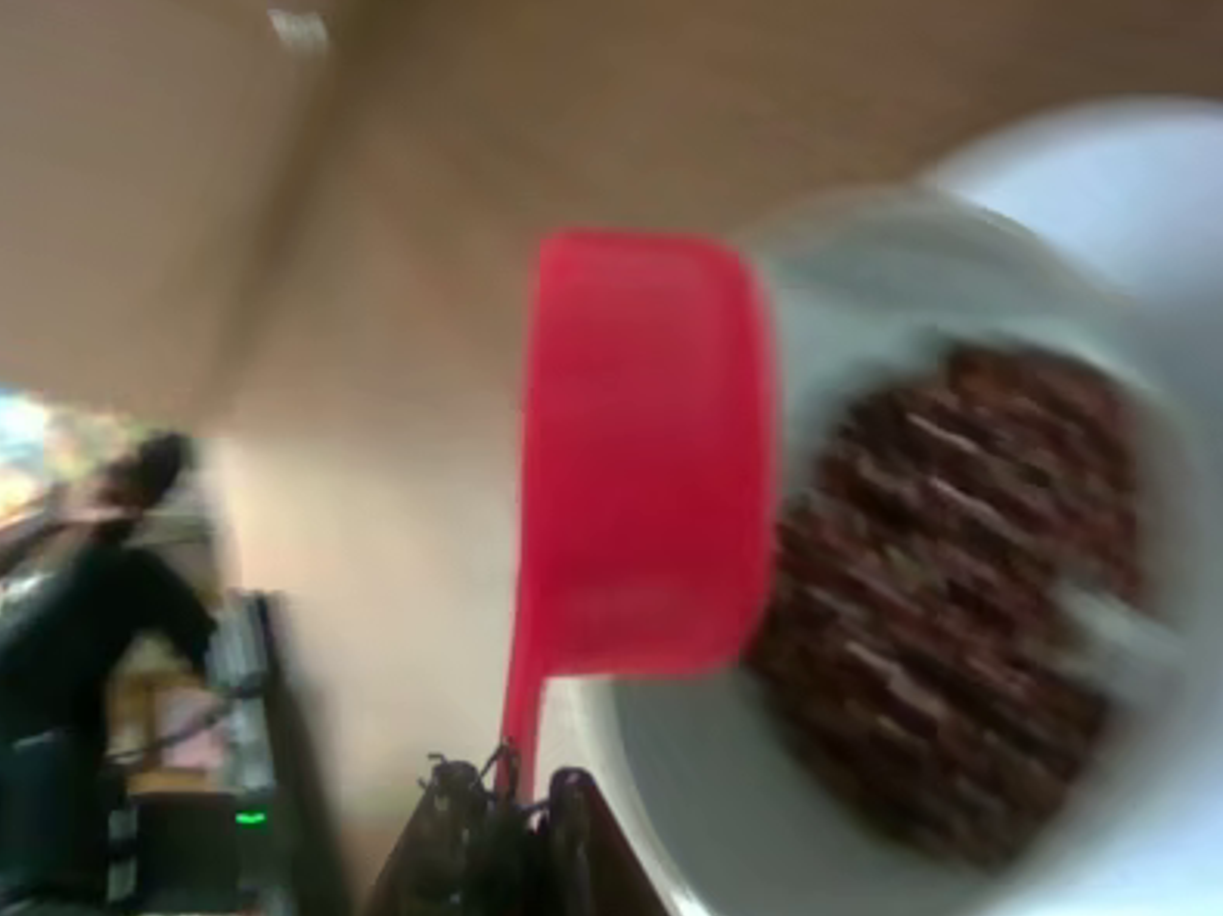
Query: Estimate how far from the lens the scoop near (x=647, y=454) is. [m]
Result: 0.099 m, roughly.
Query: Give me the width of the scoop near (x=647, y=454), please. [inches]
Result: Close to 1.0 in.
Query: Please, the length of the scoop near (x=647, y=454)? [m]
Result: It's about 0.047 m long.
